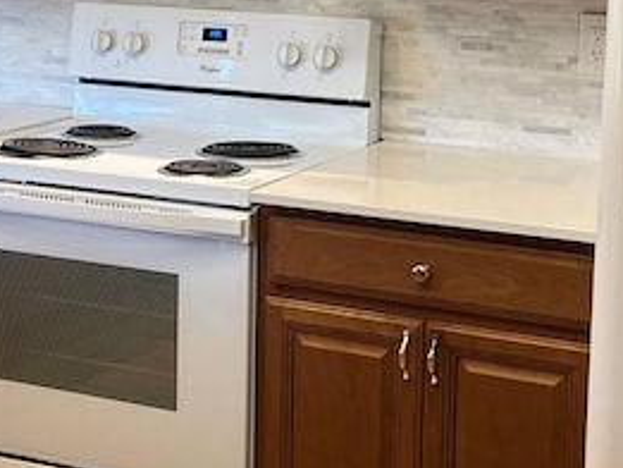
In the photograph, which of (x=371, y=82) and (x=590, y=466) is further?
(x=371, y=82)

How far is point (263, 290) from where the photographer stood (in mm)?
3044

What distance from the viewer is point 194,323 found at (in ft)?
10.1

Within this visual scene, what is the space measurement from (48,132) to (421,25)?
810 millimetres

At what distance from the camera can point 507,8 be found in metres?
3.38

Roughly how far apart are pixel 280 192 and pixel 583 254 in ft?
1.79

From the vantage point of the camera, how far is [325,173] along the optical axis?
317 centimetres

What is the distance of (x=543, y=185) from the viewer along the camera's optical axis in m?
3.12

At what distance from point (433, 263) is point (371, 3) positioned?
2.61 feet

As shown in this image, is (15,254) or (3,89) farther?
(3,89)

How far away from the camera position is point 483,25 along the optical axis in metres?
3.40

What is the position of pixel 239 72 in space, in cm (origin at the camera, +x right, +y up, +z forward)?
(-15, 34, 357)

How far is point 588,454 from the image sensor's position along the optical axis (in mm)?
2624

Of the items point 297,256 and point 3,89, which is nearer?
point 297,256

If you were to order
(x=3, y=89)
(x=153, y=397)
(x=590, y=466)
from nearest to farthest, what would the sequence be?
(x=590, y=466) < (x=153, y=397) < (x=3, y=89)

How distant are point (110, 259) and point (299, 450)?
492mm

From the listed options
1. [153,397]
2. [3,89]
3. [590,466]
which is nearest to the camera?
[590,466]

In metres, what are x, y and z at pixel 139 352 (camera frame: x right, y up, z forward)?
(-0.32, -0.22, 3.16)

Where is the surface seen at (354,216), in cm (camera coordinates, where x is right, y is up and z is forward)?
(7, 3, 294)

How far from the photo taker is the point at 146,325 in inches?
124

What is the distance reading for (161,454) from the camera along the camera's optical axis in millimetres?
3165

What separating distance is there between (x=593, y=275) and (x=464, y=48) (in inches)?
32.0

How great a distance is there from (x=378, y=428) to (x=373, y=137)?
2.36 ft
